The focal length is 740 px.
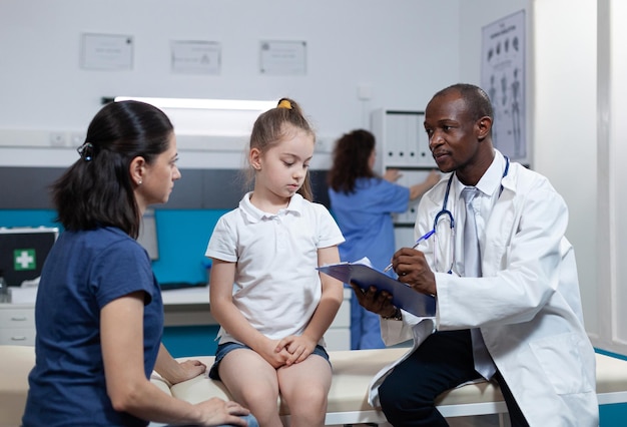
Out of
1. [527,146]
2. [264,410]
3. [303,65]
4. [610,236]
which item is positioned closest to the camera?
[264,410]

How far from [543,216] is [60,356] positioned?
1.14 meters

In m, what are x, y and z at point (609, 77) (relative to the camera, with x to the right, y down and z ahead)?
(1.28, -0.59, 3.23)

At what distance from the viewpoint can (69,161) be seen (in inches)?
181

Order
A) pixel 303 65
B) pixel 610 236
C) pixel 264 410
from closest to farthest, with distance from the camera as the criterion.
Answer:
pixel 264 410, pixel 610 236, pixel 303 65

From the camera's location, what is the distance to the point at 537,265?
5.65ft

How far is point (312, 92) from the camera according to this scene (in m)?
4.94

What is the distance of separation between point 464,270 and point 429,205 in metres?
0.21

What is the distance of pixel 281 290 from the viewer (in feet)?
5.97

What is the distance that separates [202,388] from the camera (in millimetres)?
1778

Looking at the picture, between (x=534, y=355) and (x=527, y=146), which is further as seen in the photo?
(x=527, y=146)

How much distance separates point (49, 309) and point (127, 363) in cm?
19

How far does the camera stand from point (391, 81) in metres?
5.09

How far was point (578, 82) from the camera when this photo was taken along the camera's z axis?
3.66 m

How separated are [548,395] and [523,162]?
8.69ft

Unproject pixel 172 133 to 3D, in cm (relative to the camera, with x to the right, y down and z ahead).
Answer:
(-27, -15, 142)

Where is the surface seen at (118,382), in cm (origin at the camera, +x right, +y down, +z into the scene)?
(-32, 27, 121)

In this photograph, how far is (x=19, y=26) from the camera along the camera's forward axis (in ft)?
14.9

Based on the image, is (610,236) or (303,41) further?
(303,41)

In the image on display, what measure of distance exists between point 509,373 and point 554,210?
41cm

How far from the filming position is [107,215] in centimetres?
130

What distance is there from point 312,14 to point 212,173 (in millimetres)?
1265
